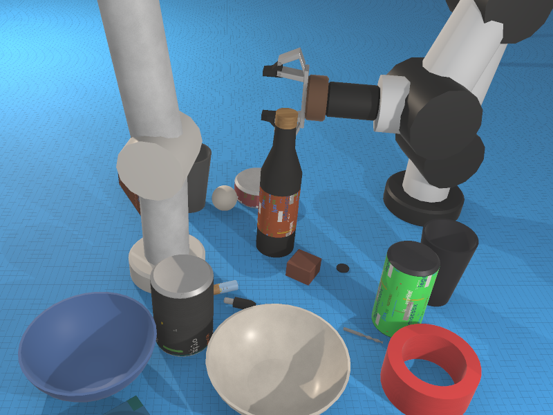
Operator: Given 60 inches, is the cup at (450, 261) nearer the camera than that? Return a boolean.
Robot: true
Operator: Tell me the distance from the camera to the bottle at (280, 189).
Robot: 30.5 inches
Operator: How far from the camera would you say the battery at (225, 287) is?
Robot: 30.4 inches
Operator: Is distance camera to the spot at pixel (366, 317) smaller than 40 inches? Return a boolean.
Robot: true
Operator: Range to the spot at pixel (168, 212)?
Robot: 27.9 inches
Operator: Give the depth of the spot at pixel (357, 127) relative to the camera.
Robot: 48.0 inches
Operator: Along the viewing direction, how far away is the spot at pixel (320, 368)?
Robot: 26.4 inches
